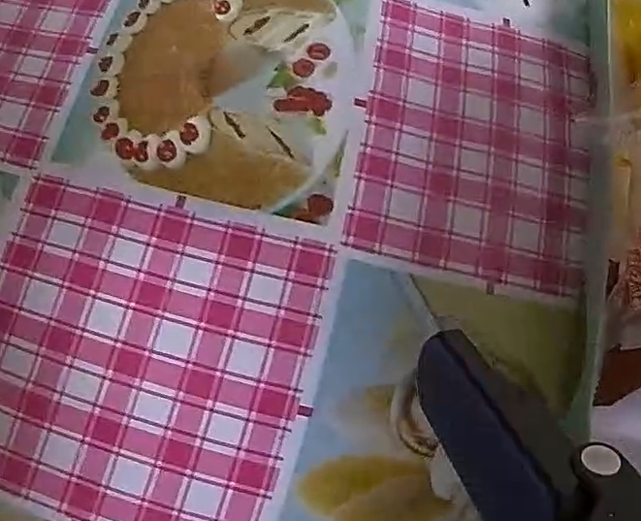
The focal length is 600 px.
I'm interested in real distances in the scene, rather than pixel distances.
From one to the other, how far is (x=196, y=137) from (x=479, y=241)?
12.0 cm

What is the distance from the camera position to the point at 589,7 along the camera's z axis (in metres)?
0.273

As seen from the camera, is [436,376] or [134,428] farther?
[134,428]

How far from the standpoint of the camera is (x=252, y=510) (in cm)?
19.3

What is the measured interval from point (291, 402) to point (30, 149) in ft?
0.472

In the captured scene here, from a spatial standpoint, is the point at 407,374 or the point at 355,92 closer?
the point at 407,374

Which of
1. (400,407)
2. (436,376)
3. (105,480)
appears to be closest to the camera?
(436,376)

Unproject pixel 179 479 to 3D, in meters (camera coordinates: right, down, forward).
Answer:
(-0.045, 0.077, 0.193)

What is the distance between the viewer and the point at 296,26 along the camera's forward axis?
248 millimetres

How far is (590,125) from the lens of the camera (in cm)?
24.4

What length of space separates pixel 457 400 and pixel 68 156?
0.600 ft

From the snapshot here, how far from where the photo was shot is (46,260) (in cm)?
20.8

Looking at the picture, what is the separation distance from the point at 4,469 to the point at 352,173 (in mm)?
172

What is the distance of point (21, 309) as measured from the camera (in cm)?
20.2

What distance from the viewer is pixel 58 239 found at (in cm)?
21.0

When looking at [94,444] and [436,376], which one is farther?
[94,444]

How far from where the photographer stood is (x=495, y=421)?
3.62 inches

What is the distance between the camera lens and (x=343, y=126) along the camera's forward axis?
0.774 ft

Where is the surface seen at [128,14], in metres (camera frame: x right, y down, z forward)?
(-0.084, -0.111, 0.242)

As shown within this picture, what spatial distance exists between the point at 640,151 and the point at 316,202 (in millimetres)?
135

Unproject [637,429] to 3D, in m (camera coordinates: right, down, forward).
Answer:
(0.133, 0.072, 0.215)

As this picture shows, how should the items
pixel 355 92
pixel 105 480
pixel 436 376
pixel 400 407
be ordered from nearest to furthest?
pixel 436 376
pixel 105 480
pixel 400 407
pixel 355 92

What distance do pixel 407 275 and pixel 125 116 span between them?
5.05 inches
